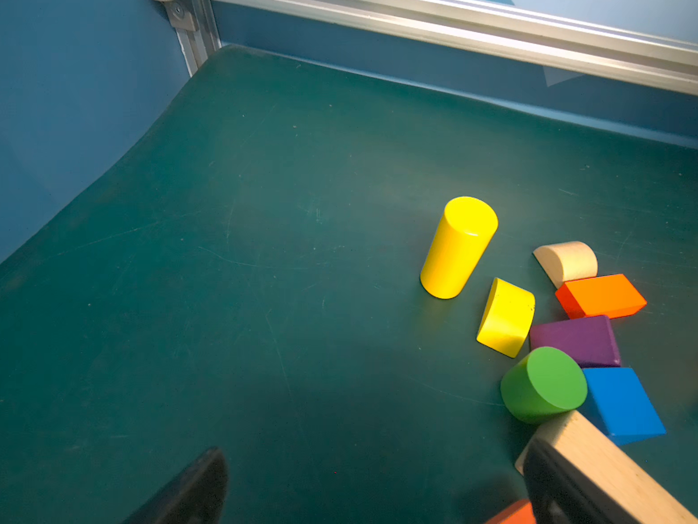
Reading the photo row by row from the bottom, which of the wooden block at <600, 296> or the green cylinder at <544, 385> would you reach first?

the green cylinder

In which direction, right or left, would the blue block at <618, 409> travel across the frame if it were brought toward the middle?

left

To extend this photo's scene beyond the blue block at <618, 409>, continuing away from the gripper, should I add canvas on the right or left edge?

right

